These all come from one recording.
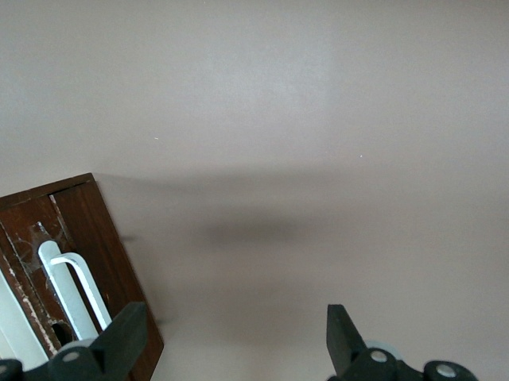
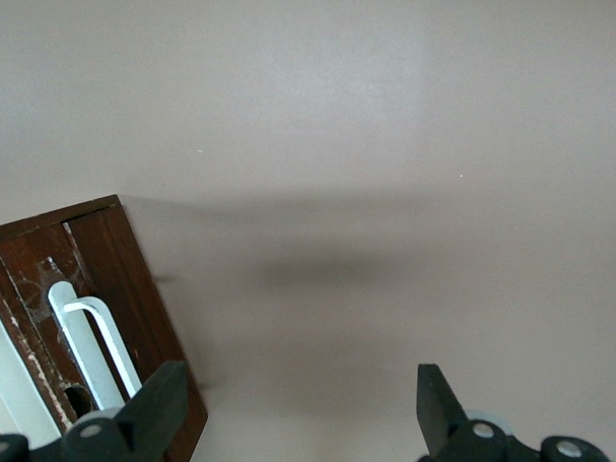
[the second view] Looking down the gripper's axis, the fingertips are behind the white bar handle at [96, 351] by 0.208 m.
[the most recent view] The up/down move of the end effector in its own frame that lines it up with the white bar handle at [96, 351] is 0.109 m down.
